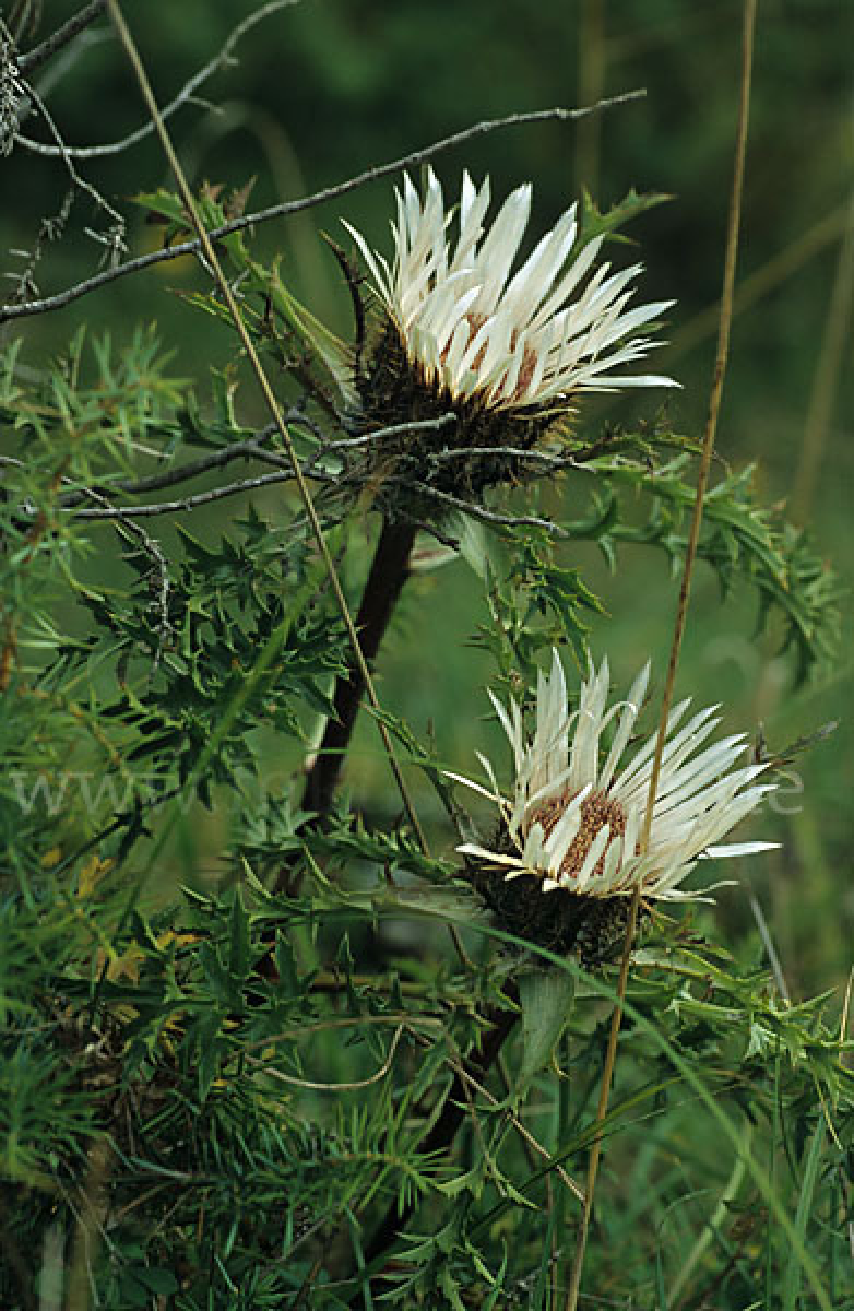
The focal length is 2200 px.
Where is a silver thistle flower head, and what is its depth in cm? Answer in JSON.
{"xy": [505, 306], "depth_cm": 52.1}
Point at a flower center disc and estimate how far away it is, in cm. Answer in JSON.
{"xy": [586, 829], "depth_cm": 49.9}
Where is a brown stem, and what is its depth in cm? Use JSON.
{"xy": [370, 645], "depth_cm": 54.2}
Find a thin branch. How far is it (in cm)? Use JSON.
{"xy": [182, 501], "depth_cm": 48.9}
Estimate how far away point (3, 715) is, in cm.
44.8
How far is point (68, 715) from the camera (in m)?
0.46
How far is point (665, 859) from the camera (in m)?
0.49
